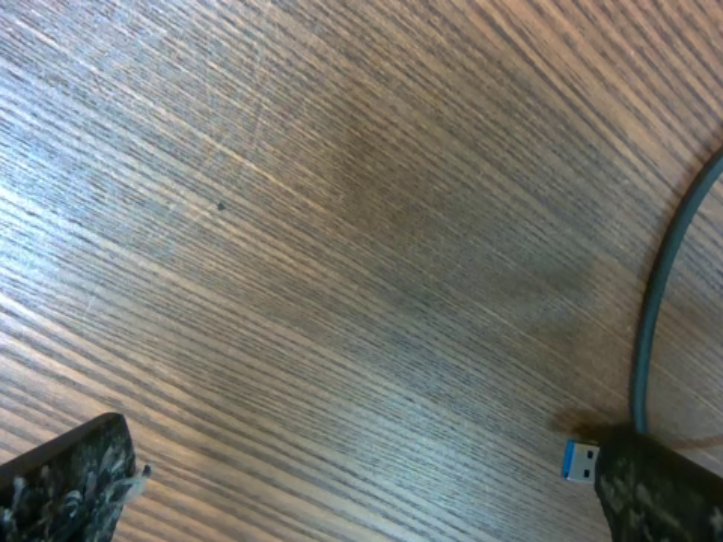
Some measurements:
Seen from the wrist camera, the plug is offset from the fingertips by 2.8 inches right.
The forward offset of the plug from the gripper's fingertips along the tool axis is 2.0 inches.
